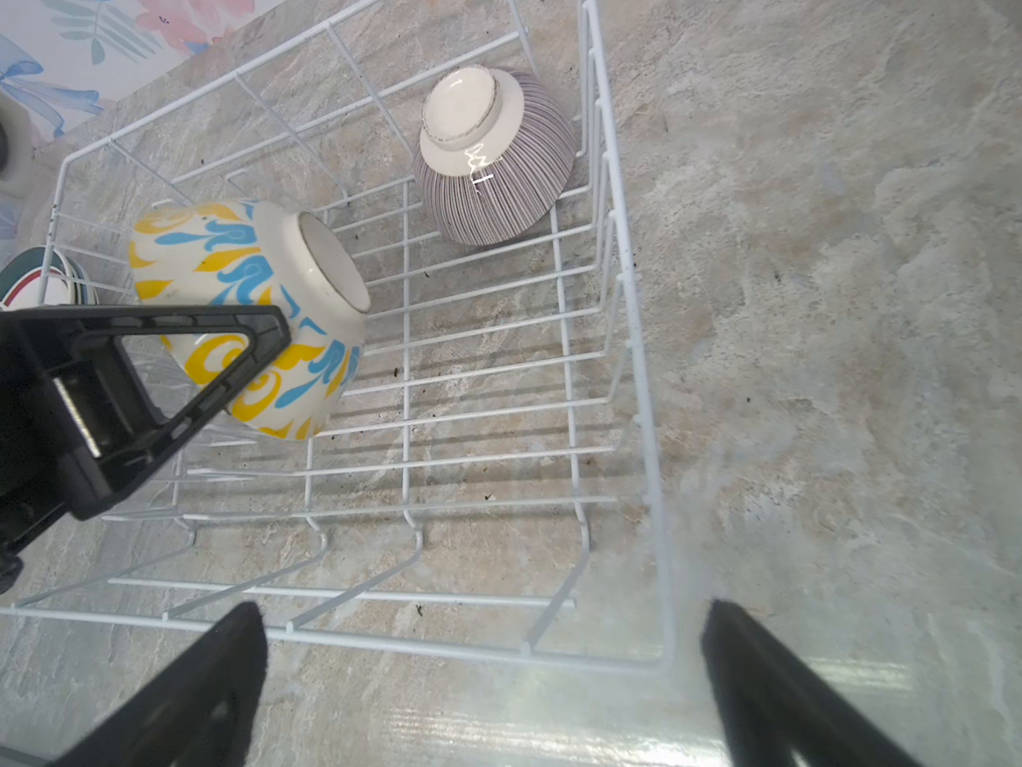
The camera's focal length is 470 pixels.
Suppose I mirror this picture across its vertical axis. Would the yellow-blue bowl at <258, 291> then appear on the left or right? right
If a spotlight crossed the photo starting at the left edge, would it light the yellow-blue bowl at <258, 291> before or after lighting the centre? before
